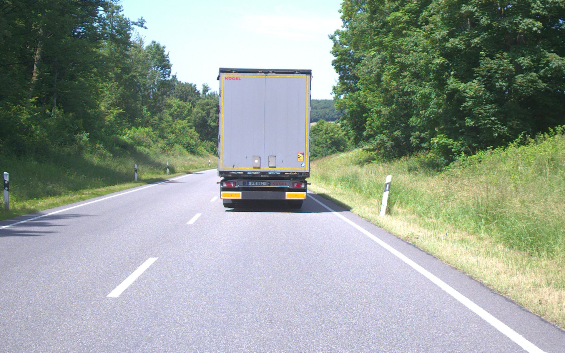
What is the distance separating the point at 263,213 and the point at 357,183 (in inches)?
855

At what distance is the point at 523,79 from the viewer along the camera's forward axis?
35924mm

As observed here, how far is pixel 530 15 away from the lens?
3682cm

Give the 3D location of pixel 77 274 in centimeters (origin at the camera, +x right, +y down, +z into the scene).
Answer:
(-263, 131, 1308)

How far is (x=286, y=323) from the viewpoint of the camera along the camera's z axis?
9.41 meters

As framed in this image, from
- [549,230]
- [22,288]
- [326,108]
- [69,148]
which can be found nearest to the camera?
[22,288]

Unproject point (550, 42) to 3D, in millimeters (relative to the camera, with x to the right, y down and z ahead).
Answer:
(9808, -4717, 36664)

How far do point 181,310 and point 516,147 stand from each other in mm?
28678

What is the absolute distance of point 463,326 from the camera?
9293mm

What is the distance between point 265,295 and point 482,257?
525cm

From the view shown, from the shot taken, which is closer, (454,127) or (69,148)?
(454,127)

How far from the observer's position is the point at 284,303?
10748 mm

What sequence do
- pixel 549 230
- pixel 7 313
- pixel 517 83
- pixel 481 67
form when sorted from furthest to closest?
pixel 481 67
pixel 517 83
pixel 549 230
pixel 7 313

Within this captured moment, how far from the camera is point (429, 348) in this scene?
8102 millimetres

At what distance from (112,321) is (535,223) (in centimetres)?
909

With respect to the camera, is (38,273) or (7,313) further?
(38,273)

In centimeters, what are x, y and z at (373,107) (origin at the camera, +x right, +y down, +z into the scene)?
(697, -488, 7552)

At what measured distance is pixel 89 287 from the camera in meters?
11.7

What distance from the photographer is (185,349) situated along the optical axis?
8.21 m

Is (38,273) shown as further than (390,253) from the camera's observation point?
No

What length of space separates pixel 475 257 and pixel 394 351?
24.9 ft

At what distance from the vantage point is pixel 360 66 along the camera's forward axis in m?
77.2

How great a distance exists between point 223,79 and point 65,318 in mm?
17536
